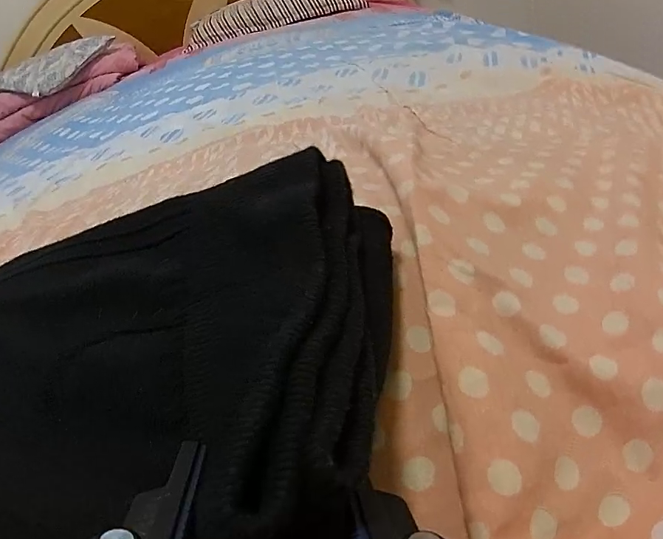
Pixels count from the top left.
The z-distance from the camera to the pants near <84, 361> is 5.5 in.
In this image, the depth of the bedspread near <593, 309> is roughly 5.7 in.
Looking through the camera, the headboard near <128, 7> is about 59.2 in away.
